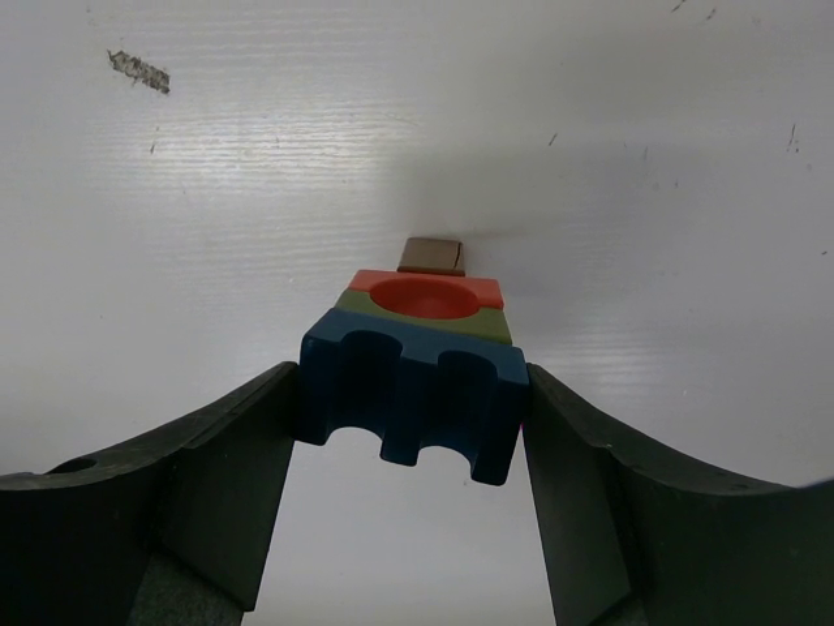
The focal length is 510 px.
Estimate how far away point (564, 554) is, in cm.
9.9
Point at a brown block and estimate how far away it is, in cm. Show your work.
Location: (424, 254)
Endpoints: (402, 254), (462, 258)
Apparent size = √((462 − 402)² + (258 − 254)²) = 60 px
Real size ≈ 2.8 cm
Depth = focal length × real size ÷ apparent size = 510 × 2.8 ÷ 60 = 23.8 cm
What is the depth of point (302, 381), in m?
0.133
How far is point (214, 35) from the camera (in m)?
0.242
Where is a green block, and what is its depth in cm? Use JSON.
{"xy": [488, 325], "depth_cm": 16.1}
